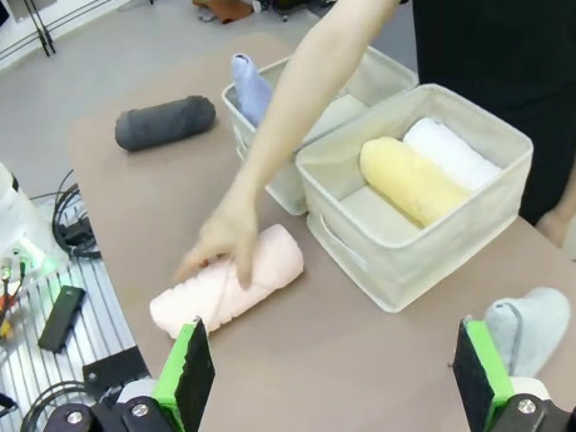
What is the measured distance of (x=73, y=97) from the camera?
2.871m

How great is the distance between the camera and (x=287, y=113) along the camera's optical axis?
576 mm

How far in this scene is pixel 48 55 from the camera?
135.74 inches

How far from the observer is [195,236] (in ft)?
2.453

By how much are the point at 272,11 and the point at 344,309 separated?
3.028m

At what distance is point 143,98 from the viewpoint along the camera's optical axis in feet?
3.447

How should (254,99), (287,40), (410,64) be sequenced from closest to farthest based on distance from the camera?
(254,99), (410,64), (287,40)

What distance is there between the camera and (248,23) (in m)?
3.055

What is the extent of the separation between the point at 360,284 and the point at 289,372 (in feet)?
0.514

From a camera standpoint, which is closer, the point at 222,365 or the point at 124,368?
the point at 222,365

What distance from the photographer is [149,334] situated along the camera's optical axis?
64.5 centimetres

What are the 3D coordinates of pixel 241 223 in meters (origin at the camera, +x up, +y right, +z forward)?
(-0.009, -0.059, 0.566)

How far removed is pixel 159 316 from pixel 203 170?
1.134 feet

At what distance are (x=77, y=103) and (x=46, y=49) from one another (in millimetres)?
1194

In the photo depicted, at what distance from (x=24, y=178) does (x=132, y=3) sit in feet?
7.499

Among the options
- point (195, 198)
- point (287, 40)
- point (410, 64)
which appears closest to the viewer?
point (195, 198)

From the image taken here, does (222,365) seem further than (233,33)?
No

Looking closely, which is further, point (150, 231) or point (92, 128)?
point (92, 128)

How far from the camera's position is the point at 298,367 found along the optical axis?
577 millimetres

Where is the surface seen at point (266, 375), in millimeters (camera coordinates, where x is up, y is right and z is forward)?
(-209, -31, 577)

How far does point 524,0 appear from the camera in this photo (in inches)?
19.70

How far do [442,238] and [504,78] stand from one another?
283 millimetres

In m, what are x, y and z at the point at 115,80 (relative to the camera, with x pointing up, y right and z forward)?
(0.912, -1.186, 2.875)
